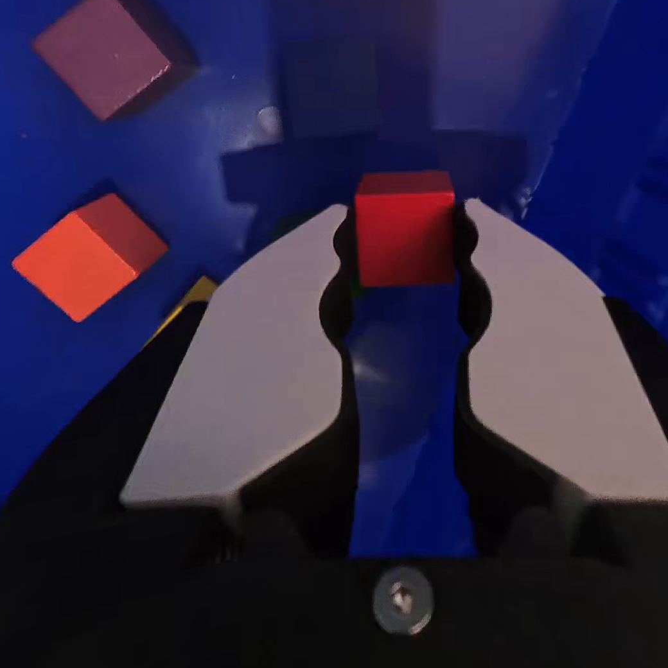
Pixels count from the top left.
What's the distance to the orange cube at 81,256 from the camera position in mm?
160 mm

In terms of distance from the camera, by what margin does the spot at pixel 309,212 exceed the red cube at 405,236 in mm?
46 mm

What depth would a depth sensor at the camera report for the purple cube at 108,49 in mm?
131 mm

